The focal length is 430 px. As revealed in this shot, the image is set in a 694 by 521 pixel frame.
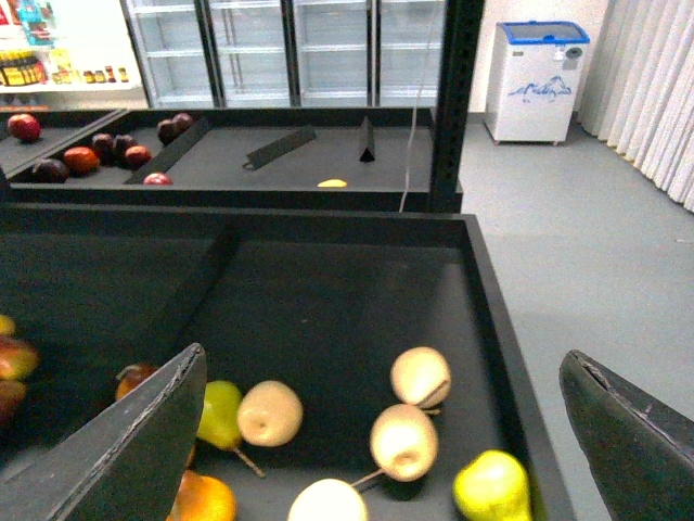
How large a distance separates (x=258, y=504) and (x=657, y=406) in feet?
1.61

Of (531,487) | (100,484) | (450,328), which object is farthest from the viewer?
(450,328)

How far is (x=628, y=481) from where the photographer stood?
0.261ft

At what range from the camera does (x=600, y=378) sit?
0.09 meters

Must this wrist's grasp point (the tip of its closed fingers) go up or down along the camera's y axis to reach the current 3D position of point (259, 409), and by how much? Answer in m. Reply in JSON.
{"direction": "down", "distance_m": 0.150}

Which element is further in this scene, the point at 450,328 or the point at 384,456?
the point at 450,328

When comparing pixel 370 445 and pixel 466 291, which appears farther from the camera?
pixel 466 291

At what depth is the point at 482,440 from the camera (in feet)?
1.76

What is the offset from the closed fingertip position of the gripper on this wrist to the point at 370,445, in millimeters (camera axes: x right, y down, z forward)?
(21, 203, 440)

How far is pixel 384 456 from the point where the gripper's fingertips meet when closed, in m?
0.42

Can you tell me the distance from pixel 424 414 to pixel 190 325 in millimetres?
445

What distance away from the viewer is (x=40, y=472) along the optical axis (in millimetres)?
63

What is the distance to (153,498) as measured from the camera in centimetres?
7.9

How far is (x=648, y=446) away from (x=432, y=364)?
1.680ft

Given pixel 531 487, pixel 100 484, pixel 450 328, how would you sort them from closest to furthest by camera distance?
1. pixel 100 484
2. pixel 531 487
3. pixel 450 328

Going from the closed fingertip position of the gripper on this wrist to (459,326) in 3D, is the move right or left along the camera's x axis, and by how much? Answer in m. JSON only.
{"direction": "right", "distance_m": 0.182}

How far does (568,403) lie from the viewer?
0.318 feet

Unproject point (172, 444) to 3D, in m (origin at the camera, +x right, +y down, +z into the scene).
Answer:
(-0.034, 0.035, 0.084)

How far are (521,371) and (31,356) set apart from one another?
0.72m

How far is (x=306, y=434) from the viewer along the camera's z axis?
21.93 inches

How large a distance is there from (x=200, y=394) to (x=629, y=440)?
8.6 cm

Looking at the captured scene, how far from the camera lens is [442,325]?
73.8 cm

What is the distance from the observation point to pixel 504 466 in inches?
17.33

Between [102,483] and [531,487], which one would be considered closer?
[102,483]

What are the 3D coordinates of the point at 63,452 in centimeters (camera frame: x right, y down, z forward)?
(-4.4, 2.9, 6.6)

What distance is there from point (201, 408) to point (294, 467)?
0.47 metres

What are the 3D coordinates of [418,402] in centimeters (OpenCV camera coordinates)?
(9.0, 17.4, 55.2)
